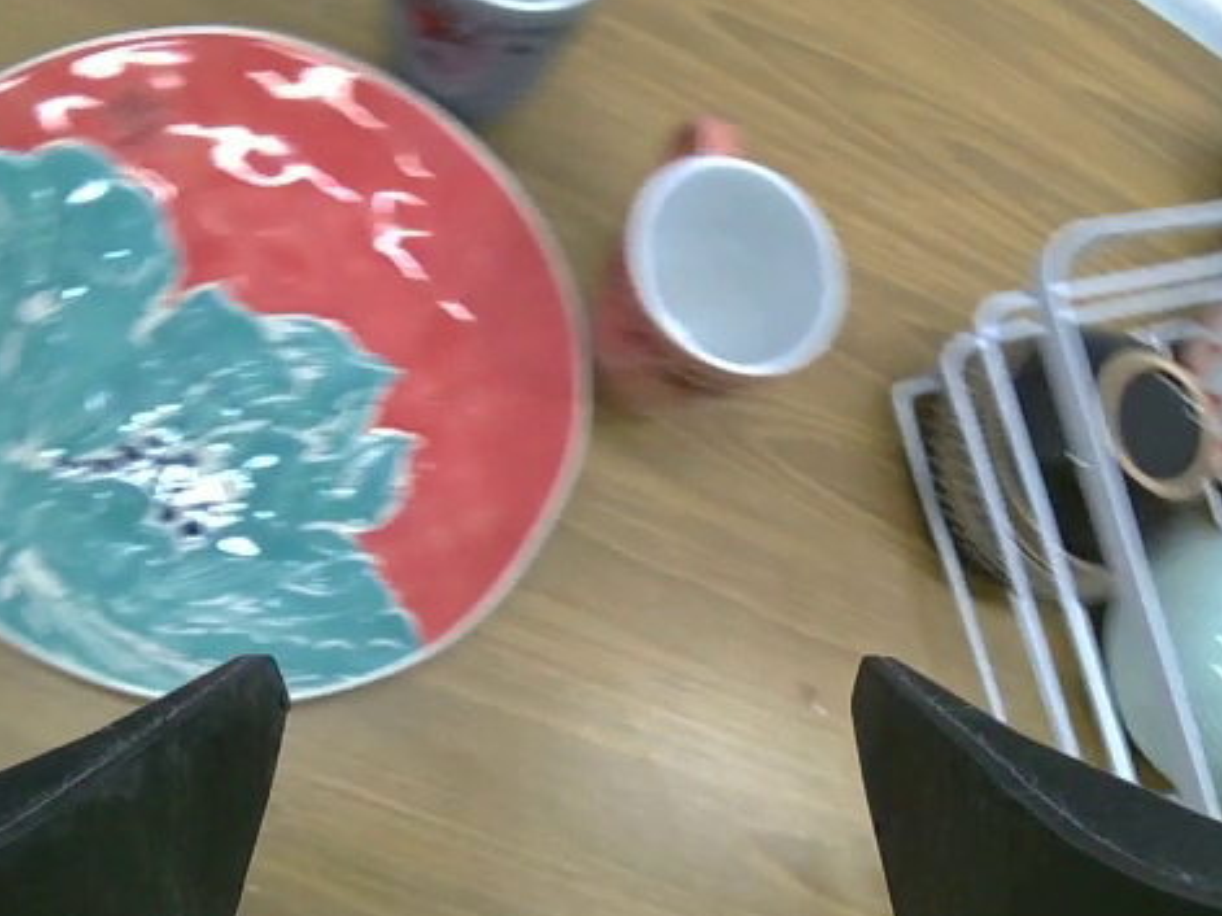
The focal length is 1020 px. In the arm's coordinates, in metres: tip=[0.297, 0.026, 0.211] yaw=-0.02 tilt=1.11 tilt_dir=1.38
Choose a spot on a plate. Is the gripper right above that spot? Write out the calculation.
Plate: at (214, 364)
Spot straight below the gripper: (390, 724)
Error right in the picture ≈ -0.062 m
Error up in the picture ≈ 0.111 m
Picture right, in the arm's axes = (cos(yaw), sin(yaw)) = (cos(-0.02), sin(-0.02)) = (1.000, -0.020)
Picture up, in the arm's axes = (-sin(yaw), cos(yaw)) = (0.020, 1.000)
Move = error right × picture right + error up × picture up = -0.062 × (1.000, -0.020) + 0.111 × (0.020, 1.000) = (-0.060, 0.112) m
Target = tip + move = (0.297, 0.026) + (-0.060, 0.112) = (0.237, 0.138) m
Distance to move = √((-0.060)² + 0.112²) = 0.127 m
Lined up (within 0.02 m)? 0.127 ≥ 0.02, so no
